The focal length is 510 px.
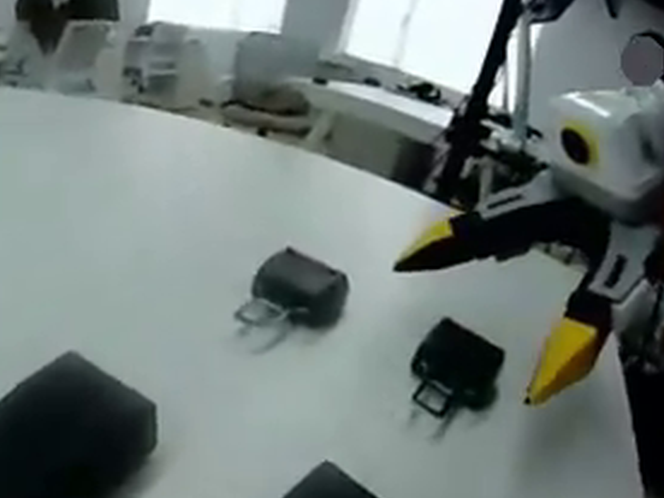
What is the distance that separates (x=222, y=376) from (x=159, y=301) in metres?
0.073

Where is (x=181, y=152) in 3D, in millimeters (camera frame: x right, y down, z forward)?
(-175, -122, 598)

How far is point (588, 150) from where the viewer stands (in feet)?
0.878

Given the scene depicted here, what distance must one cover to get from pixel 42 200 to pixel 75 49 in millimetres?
2531

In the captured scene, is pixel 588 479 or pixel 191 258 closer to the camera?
pixel 588 479

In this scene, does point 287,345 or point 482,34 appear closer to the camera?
point 287,345

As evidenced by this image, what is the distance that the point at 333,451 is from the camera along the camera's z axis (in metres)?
0.217

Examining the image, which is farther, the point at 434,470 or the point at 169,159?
the point at 169,159

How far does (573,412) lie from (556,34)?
4.338 metres

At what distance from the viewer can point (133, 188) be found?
0.452 meters

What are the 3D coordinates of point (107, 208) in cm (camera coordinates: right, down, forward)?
(-18.2, -4.1, 39.6)

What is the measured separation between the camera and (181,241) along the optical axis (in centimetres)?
36.9

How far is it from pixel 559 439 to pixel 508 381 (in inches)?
2.14

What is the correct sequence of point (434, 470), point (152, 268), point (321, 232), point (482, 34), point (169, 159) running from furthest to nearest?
point (482, 34)
point (169, 159)
point (321, 232)
point (152, 268)
point (434, 470)

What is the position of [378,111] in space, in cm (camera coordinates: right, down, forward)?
(20.4, -56.8, 205.4)

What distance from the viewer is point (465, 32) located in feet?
13.729

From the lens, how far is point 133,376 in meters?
0.222

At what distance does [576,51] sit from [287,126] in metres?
2.624

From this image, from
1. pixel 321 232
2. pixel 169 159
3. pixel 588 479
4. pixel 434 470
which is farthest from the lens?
pixel 169 159

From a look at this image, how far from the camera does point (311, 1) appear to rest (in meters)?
4.475

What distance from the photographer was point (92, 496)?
6.03 inches

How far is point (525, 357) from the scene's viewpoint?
1.197 feet

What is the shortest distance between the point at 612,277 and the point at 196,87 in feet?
13.745
